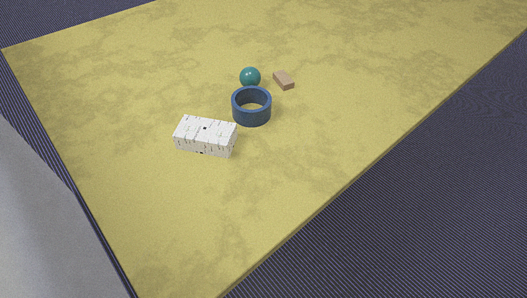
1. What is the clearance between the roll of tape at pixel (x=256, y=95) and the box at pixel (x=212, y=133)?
About 34 mm
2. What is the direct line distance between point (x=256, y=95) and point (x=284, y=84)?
About 90 mm
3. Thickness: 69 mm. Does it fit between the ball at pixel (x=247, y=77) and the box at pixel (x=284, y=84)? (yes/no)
No
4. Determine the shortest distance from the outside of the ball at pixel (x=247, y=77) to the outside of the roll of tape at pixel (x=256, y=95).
About 29 mm
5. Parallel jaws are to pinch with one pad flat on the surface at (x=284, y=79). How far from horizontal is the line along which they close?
About 90 degrees
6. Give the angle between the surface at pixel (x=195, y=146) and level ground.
About 90 degrees
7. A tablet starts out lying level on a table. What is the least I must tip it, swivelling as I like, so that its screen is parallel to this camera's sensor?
About 40 degrees
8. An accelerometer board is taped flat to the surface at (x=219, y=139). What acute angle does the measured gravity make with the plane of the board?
About 90 degrees
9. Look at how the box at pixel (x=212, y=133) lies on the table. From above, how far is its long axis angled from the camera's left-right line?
About 13 degrees
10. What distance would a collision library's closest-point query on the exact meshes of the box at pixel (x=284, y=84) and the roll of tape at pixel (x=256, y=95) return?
About 69 mm
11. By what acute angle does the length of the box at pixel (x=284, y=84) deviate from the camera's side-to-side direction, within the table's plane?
About 64 degrees
